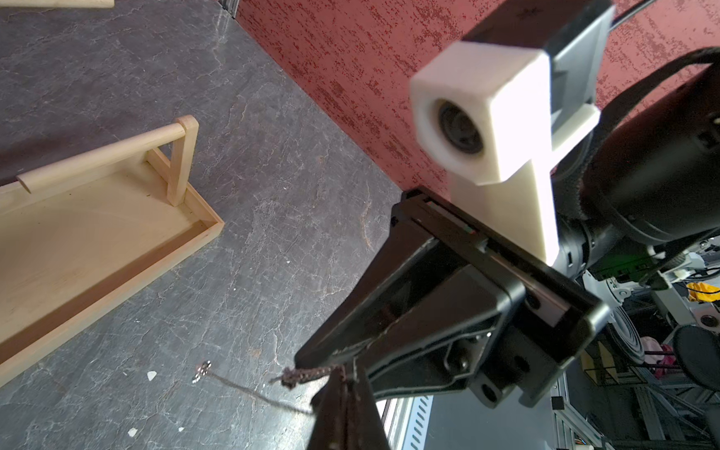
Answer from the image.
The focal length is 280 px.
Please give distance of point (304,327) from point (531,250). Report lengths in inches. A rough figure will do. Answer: 15 inches
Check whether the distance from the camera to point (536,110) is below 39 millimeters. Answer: no
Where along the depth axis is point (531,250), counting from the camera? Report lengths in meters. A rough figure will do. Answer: 0.12 meters
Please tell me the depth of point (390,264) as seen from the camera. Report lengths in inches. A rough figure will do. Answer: 5 inches
